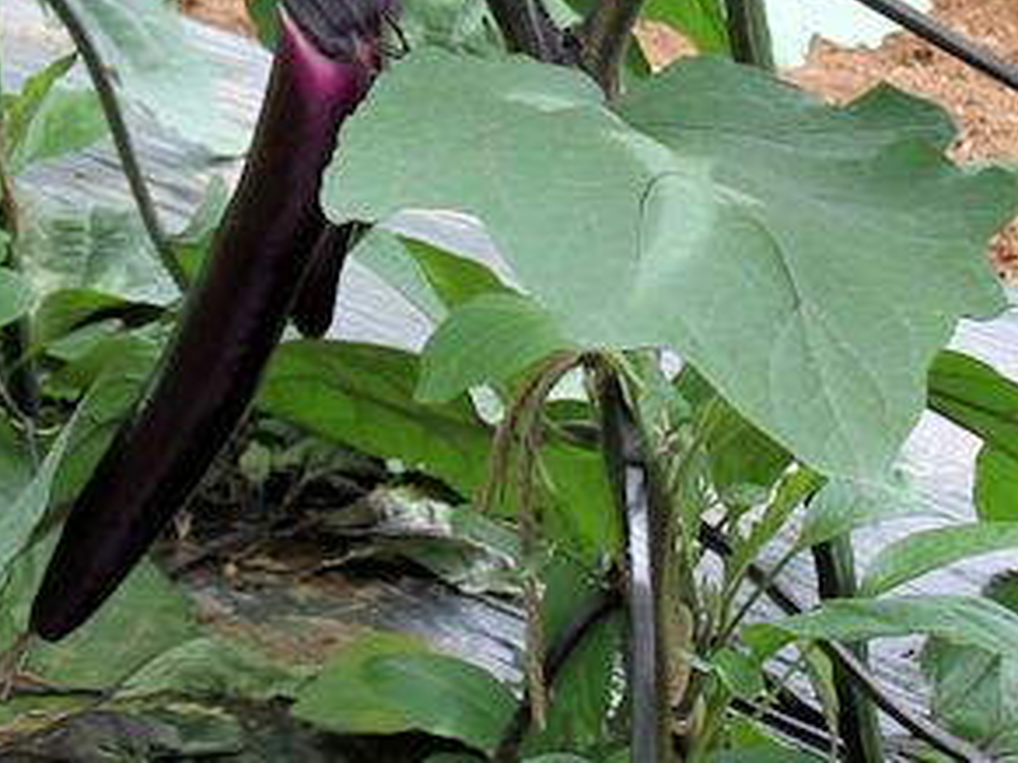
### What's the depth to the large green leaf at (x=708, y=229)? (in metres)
It's 0.895 metres away.

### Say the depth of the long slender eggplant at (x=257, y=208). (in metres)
That's 1.055 metres.

